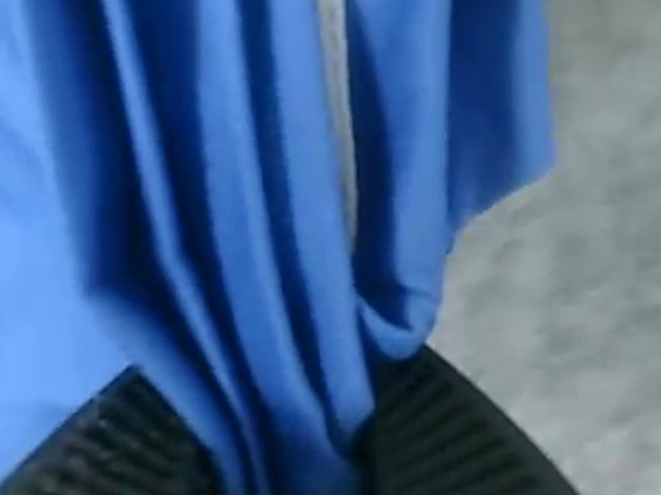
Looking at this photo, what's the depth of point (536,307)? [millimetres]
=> 178
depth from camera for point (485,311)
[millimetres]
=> 179
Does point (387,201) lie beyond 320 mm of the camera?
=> no
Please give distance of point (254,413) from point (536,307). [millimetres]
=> 82
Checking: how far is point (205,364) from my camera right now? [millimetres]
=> 119
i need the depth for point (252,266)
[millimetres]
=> 120
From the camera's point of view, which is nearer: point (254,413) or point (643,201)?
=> point (254,413)
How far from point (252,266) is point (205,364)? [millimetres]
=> 16
